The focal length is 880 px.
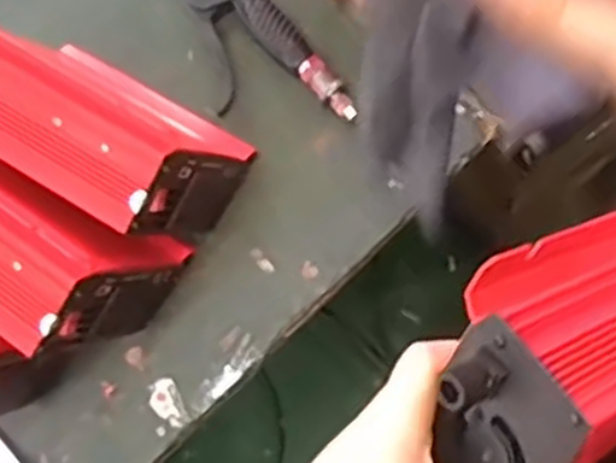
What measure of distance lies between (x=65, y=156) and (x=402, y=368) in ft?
0.873

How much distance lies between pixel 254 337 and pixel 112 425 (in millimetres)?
114

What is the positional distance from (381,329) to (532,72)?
1102mm

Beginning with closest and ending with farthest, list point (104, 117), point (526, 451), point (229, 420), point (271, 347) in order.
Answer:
point (526, 451) → point (104, 117) → point (271, 347) → point (229, 420)

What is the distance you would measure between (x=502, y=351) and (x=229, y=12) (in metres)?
0.423

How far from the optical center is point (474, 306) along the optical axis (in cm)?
32.5

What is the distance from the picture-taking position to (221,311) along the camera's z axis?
64.0 cm

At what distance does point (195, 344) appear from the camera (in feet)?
2.093

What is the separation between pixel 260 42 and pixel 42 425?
0.311m

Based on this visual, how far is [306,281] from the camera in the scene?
2.081 ft

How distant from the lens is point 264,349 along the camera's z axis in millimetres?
632

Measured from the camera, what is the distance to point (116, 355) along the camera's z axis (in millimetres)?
642

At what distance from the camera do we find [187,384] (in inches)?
24.96

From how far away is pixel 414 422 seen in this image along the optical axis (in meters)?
0.337

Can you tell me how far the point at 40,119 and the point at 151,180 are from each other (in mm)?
76

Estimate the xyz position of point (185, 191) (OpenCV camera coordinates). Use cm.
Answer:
(-7.5, -2.5, 54.7)

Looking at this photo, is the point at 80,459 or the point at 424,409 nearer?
the point at 424,409

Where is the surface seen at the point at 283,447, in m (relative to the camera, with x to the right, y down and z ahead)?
(-0.034, 0.322, 1.341)

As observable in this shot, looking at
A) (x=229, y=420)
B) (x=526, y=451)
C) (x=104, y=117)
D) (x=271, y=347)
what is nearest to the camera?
(x=526, y=451)

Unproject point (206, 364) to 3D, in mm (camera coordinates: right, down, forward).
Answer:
(-70, 93, 635)

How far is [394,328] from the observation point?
4.294ft

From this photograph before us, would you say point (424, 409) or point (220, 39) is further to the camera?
point (220, 39)

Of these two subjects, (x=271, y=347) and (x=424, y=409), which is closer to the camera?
(x=424, y=409)
